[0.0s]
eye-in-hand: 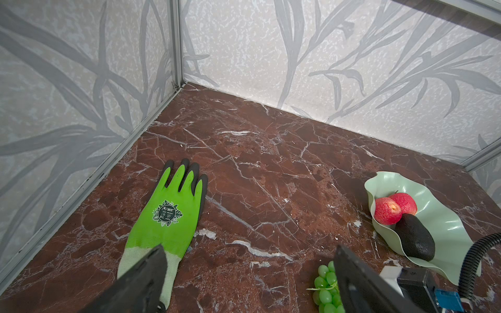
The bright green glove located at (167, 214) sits 306 mm from the camera.
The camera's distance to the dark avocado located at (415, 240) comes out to 352 mm.
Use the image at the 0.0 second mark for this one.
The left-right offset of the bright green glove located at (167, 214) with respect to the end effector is 139 mm left.
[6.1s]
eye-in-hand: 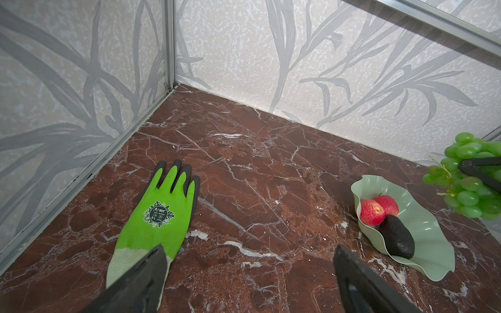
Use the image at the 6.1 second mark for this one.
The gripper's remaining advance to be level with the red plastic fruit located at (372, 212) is 244 mm.
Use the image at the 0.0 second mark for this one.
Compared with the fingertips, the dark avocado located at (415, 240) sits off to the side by 336 mm right.
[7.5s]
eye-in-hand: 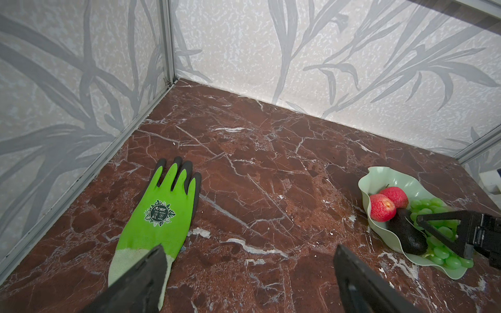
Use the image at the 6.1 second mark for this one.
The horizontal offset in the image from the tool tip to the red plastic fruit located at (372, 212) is 290 mm right.
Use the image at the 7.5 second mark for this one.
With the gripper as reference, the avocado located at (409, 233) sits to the right.
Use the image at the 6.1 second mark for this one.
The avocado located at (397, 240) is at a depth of 373 mm.
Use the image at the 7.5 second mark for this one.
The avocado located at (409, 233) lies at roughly 355 mm from the camera.
